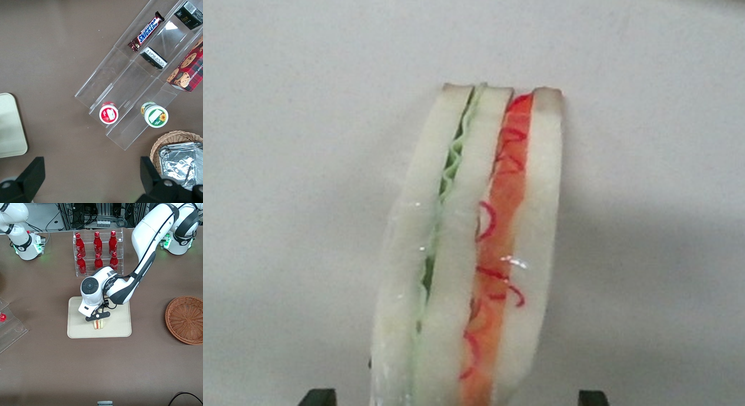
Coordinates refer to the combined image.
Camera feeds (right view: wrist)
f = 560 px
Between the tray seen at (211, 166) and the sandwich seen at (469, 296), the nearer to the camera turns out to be the sandwich.
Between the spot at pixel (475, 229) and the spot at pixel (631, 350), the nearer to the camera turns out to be the spot at pixel (475, 229).
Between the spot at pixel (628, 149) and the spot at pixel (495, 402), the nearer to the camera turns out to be the spot at pixel (495, 402).
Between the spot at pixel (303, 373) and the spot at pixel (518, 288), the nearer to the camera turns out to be the spot at pixel (518, 288).
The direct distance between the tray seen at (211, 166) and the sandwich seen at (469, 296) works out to 5.5 inches.
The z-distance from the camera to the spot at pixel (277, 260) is 9.2 inches.
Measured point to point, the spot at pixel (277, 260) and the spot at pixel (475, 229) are 4.7 inches apart.
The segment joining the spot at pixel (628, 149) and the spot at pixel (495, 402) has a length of 4.6 inches.
